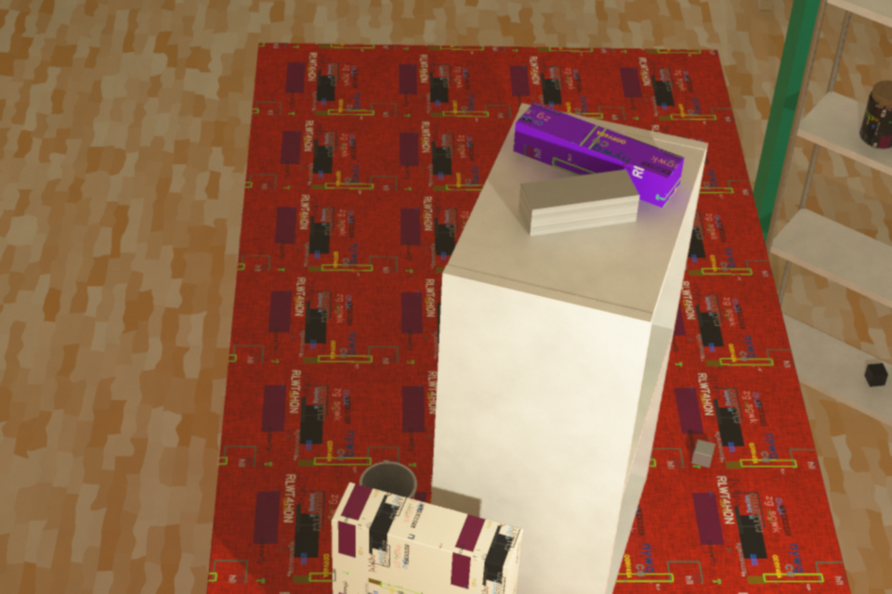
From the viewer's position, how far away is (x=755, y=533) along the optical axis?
2.173m

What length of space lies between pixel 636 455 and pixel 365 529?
0.515 metres

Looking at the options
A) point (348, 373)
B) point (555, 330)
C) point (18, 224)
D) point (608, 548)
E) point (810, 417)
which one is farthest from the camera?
point (18, 224)

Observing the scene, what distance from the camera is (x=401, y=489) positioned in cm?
213.9

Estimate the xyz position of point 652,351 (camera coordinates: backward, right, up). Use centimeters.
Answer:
(-200.1, 24.5, -6.4)

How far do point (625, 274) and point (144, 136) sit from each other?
8.815 ft

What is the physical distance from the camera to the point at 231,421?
2.279 m

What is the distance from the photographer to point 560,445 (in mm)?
1797

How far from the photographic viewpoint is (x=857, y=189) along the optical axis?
4137 millimetres

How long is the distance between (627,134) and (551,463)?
0.371 meters

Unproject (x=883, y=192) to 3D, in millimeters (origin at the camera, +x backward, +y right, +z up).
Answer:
(-4133, 1071, 256)

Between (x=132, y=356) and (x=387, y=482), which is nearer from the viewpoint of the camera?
(x=387, y=482)

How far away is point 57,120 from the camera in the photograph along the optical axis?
421.9 centimetres

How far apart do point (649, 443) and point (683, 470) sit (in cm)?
10.1

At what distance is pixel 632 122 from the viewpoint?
279.4 cm

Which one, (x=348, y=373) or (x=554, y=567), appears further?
(x=348, y=373)

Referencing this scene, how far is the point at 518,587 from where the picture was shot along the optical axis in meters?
1.981
